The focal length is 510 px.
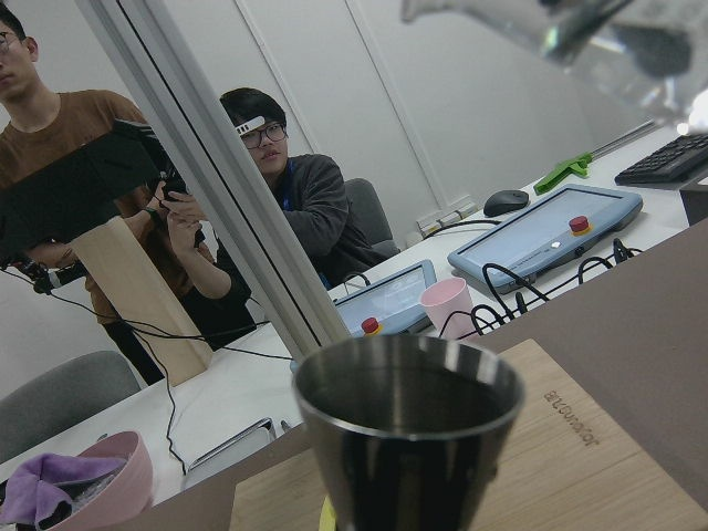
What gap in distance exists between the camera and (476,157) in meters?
2.476

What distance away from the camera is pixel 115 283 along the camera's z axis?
1.110m

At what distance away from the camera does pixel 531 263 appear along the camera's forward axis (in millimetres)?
826

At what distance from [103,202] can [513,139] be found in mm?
1972

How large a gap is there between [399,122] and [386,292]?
5.107 ft

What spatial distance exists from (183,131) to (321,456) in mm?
342

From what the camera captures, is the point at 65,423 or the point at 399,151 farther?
the point at 399,151

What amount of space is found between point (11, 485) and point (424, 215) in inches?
80.26

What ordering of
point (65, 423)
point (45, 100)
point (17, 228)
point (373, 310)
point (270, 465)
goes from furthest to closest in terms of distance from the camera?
point (45, 100) > point (65, 423) > point (17, 228) > point (373, 310) > point (270, 465)

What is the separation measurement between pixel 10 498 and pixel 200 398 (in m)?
0.379

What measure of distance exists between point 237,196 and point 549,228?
0.632 metres

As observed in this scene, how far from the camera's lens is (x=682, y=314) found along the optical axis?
45.3cm

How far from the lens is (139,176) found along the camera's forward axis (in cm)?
105.1

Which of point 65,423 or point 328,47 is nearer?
point 65,423

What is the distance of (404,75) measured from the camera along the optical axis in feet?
7.618

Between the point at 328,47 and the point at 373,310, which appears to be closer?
the point at 373,310

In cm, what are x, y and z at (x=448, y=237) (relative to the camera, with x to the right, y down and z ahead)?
(21.5, -7.1, 117.8)

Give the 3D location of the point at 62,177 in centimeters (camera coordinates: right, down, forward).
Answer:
(-58.8, -18.3, 103.3)

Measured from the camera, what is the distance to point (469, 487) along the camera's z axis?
0.626ft

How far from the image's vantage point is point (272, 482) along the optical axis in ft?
1.604

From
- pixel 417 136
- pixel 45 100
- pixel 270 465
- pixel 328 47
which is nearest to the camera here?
pixel 270 465

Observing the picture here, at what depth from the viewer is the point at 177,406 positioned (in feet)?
3.566

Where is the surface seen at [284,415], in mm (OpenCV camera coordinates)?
(-114, 240, 839)
